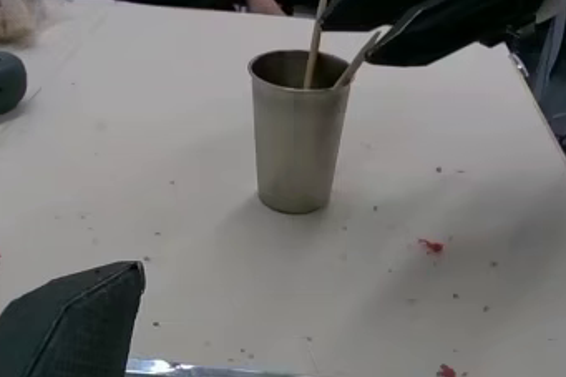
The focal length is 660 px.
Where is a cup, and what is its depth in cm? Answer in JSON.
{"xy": [296, 120], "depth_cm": 35.6}
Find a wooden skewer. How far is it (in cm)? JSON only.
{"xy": [314, 45], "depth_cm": 35.8}
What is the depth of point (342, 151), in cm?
46.9
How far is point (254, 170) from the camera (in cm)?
43.9
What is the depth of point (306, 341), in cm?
31.5
